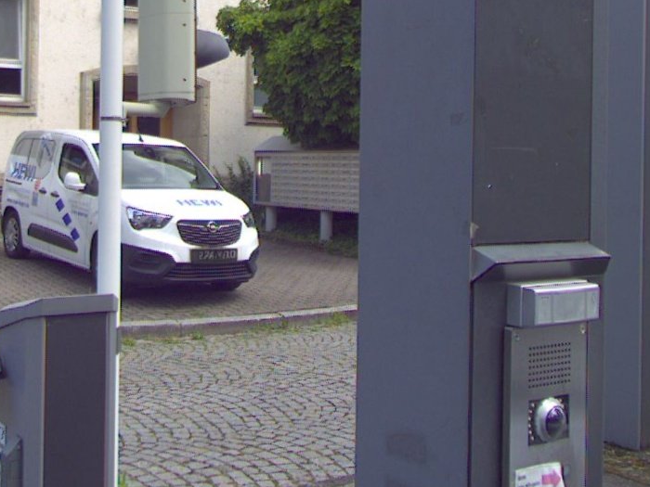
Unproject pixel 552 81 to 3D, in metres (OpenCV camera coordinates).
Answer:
(0.33, -0.23, 1.41)

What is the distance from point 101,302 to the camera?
9429mm

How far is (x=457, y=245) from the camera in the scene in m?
14.7

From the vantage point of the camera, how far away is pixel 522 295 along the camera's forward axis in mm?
12381

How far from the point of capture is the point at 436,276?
40.7ft

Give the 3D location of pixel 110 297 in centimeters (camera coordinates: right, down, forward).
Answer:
(-229, 56, 965)

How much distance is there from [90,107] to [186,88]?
1.08ft

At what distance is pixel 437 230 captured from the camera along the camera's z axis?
50.6 ft

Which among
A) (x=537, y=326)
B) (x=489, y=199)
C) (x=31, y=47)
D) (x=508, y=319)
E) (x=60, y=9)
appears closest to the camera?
(x=60, y=9)

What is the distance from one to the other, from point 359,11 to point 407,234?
45.0 feet

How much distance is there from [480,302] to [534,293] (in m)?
1.23

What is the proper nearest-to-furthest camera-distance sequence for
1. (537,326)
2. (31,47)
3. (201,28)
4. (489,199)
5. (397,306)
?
(201,28)
(537,326)
(397,306)
(31,47)
(489,199)

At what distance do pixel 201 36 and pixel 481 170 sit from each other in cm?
1752

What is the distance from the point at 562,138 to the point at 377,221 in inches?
567

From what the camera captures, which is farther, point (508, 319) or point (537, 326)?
point (508, 319)

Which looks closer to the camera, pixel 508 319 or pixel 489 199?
pixel 508 319

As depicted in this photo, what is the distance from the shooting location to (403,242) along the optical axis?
48.4ft

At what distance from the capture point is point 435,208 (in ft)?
56.9

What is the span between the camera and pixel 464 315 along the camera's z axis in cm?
1042

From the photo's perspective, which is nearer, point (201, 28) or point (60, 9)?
point (60, 9)

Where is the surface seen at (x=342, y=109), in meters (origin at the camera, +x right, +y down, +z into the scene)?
(0.02, -0.19, 1.39)

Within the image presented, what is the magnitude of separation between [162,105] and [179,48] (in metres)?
0.21

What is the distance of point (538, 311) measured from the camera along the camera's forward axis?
1062cm
